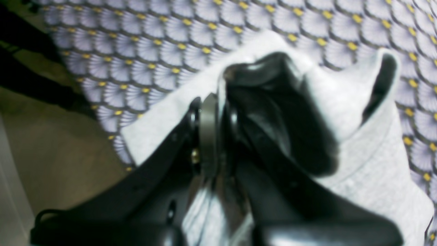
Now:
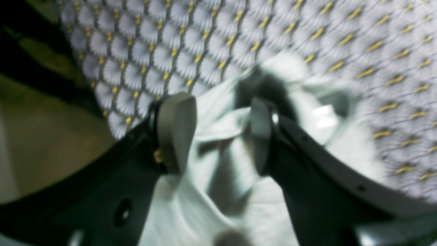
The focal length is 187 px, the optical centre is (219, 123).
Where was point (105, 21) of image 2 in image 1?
[88, 20]
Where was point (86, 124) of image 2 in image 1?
[86, 129]
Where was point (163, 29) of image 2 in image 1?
[144, 22]
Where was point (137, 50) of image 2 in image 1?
[120, 46]
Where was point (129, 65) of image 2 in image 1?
[115, 61]
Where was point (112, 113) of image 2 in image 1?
[101, 110]
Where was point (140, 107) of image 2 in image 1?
[127, 101]
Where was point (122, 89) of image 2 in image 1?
[109, 86]
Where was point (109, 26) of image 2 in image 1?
[91, 25]
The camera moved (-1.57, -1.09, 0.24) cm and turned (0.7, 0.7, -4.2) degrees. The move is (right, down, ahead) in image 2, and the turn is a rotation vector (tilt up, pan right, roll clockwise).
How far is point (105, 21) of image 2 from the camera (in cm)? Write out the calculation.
In image 1: (88, 20)
Lens distortion: small
Corrected for the turn = (88, 20) rotated by (-0.7, -0.7, 4.2) degrees = (93, 13)
Shift in x = 93 - 105 = -12 px
Pixels from centre = 93 - 219 = -126 px
Depth = (focal length × move right - pixels from centre × move ahead) / shift = (187 × (-1.57) - (-126) × 0.24) / (-12) = (-293.59 - (-30.24)) / (-12) = -263.35 / (-12) = 21.9 cm
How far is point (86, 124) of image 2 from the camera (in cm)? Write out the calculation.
In image 1: (86, 129)
Lens distortion: small
Corrected for the turn = (86, 129) rotated by (-0.7, -0.7, 4.2) degrees = (82, 121)
Shift in x = 82 - 86 = -4 px, too small to triangulate
Estimated depth ≈ 87.3 cm
